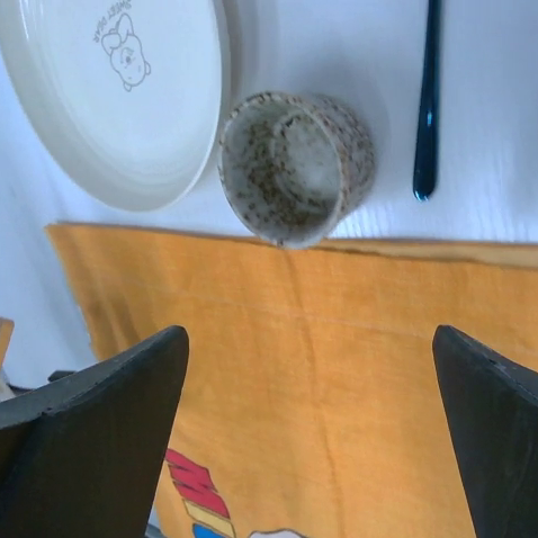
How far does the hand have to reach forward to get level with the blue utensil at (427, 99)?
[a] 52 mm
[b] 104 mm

b

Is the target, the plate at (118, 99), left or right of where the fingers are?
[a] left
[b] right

a

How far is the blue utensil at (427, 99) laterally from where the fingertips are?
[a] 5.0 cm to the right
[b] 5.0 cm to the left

a

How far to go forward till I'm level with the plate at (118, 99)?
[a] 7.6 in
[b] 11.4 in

a

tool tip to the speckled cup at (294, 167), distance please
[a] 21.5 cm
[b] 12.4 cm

b

